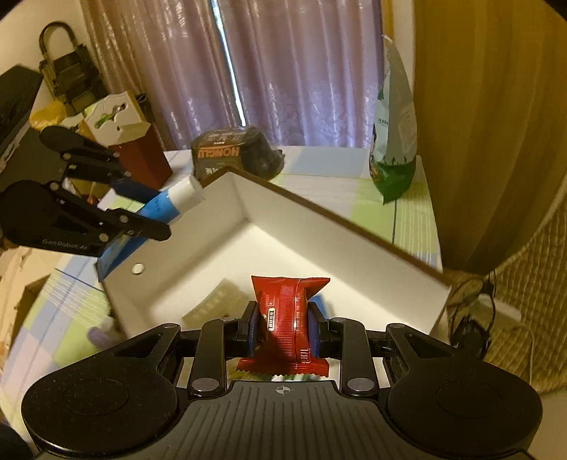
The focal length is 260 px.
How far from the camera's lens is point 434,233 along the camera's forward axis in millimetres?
377

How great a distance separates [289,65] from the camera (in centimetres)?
118.4

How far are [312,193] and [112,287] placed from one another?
369 mm

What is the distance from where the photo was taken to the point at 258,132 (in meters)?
0.500

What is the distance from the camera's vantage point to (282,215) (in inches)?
14.09

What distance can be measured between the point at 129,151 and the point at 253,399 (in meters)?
0.616

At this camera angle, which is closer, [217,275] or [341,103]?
[217,275]

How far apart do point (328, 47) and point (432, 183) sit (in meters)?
0.946

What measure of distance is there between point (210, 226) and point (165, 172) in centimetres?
29.0

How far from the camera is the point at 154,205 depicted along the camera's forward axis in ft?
0.679

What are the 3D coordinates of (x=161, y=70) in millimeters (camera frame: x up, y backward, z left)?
(1099, -1269, 757)

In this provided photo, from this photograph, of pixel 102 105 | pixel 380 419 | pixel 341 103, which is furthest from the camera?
pixel 341 103

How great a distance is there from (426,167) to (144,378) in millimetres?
678

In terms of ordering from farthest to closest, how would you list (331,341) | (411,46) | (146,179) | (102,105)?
(102,105) > (146,179) > (411,46) > (331,341)

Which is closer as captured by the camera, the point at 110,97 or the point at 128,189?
the point at 128,189

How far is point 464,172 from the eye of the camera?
20.86 inches

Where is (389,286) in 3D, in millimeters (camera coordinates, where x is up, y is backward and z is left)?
(-47, -277, -120)

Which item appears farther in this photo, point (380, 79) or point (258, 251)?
point (380, 79)

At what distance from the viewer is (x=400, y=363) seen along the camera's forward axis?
2.65 inches

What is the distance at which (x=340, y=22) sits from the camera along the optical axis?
90.4cm

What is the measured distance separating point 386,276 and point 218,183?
0.886 ft

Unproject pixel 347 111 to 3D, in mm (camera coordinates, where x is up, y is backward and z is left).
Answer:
(728, -1280, -352)

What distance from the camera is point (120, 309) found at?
0.258m
